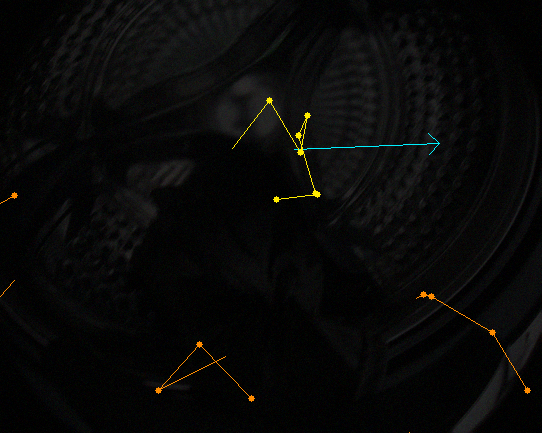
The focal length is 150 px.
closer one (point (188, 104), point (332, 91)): point (188, 104)
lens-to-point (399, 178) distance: 20 centimeters
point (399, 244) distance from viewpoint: 19 centimeters
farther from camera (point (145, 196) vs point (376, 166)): point (376, 166)
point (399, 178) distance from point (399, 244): 11 centimeters
